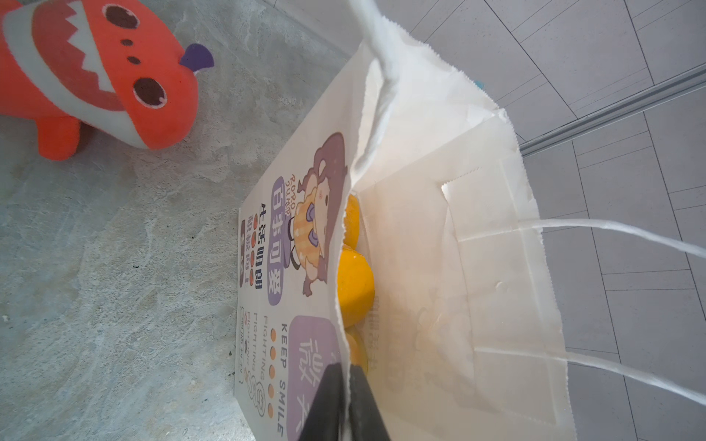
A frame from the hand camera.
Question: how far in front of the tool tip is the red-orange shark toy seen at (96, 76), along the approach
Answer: 16.5 centimeters.

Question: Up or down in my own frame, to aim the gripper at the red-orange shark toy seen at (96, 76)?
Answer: Up.

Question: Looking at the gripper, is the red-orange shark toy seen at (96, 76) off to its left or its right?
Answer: Left.

